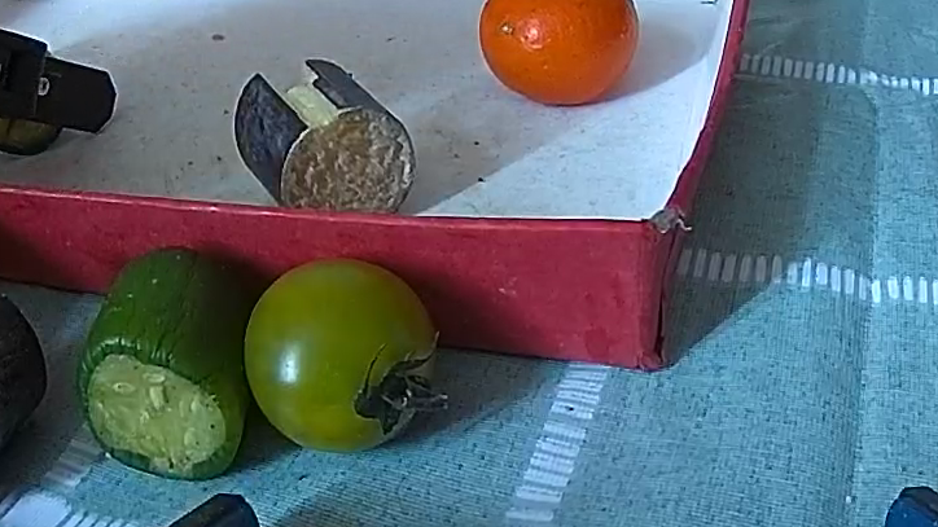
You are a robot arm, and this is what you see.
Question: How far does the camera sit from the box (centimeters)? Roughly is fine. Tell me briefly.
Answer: By my estimate, the box is 17cm from the camera.

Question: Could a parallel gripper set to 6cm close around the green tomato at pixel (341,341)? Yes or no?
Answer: yes

